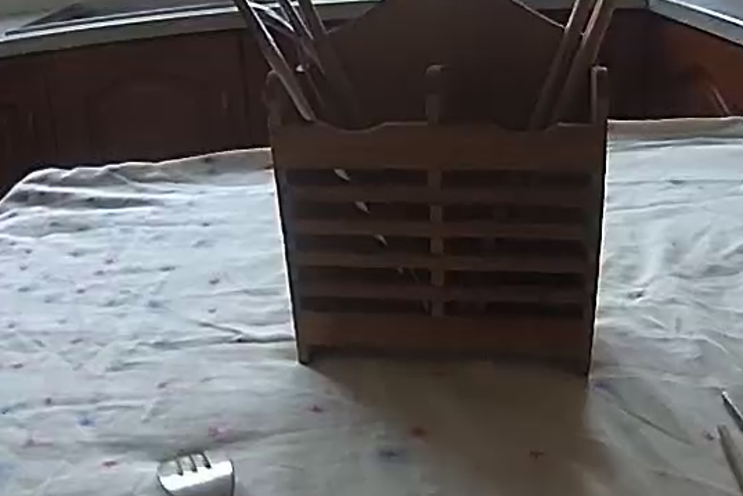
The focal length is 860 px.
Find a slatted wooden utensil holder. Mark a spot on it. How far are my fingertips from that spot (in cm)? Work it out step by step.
Where the fingertips would meet: pixel (275, 495), depth ≈ 13.1 cm
Slatted wooden utensil holder: pixel (444, 229), depth ≈ 36.6 cm
Forward = object depth − fingertip depth = 36.6 − 13.1 = 23.5 cm
Right of the fingertips ≈ 7.3 cm
Down from the fingertips ≈ -5.3 cm
Straight-line distance = √(forward² + right² + down²) = √(23.5² + 7.3² + (-5.3)²) = 25.2 cm
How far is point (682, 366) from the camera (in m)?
0.37
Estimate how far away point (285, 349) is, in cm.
42.0
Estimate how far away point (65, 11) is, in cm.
178.6
